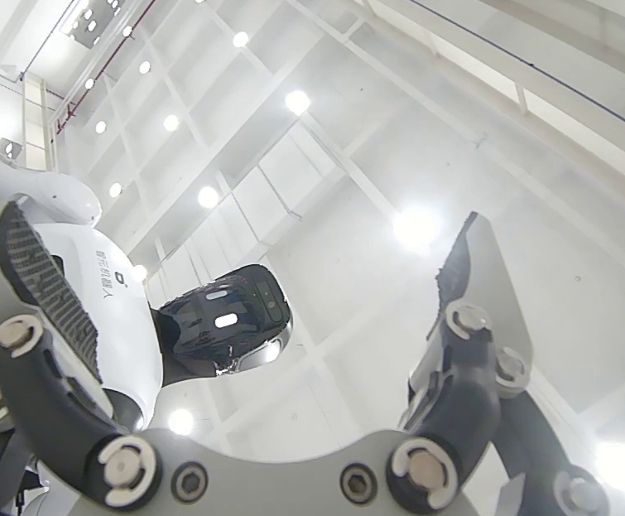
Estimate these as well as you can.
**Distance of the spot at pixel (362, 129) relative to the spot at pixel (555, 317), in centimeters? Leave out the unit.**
271.2

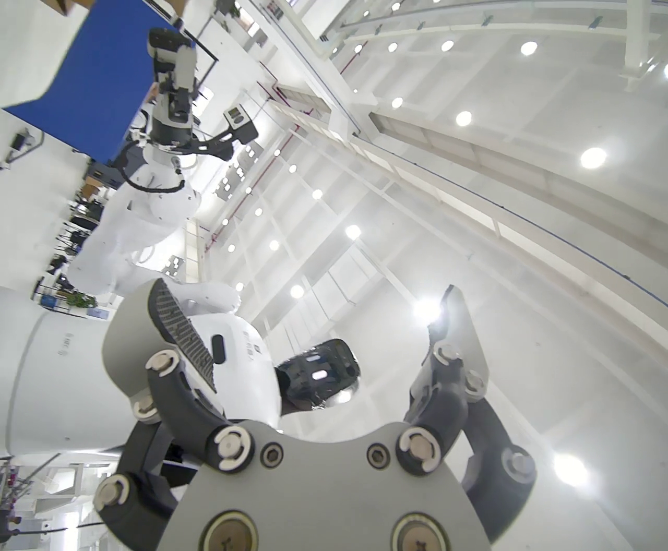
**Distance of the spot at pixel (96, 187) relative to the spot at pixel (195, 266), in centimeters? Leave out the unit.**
378.6

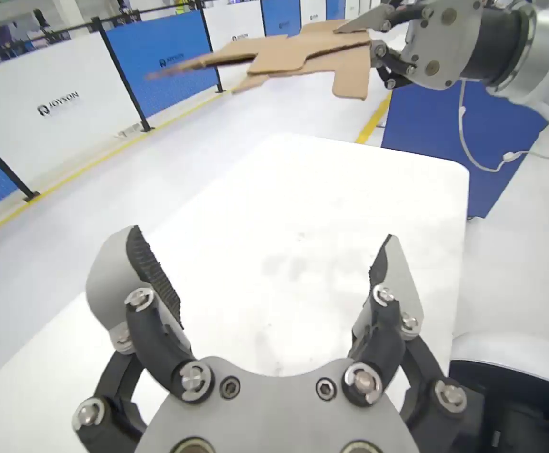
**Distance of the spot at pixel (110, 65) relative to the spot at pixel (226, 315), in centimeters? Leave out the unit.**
313.9

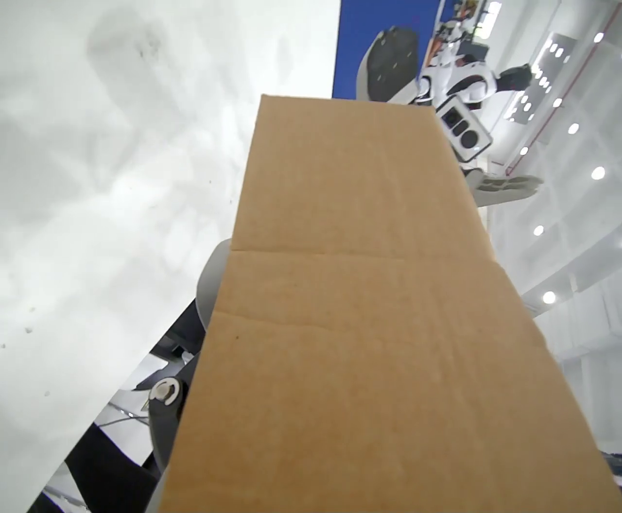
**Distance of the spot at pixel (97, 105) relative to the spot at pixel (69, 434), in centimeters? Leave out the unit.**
33.1

